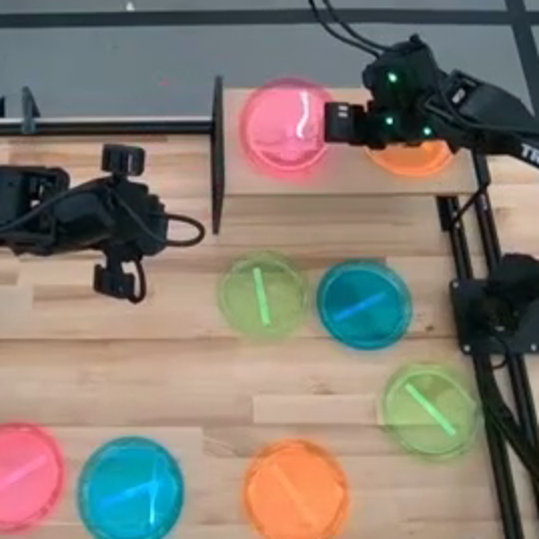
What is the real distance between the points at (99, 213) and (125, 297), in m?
0.178
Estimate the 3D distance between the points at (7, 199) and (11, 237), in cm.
3.7
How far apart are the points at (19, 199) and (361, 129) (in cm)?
50.8
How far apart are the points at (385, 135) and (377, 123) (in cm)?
2.0
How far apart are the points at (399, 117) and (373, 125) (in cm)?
4.7
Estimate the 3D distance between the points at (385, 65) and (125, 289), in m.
0.419
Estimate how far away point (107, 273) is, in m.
0.763
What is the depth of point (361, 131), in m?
0.899
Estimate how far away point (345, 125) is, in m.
0.866
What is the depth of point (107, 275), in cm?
76.3
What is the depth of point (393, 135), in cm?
85.6
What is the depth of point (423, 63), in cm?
76.4
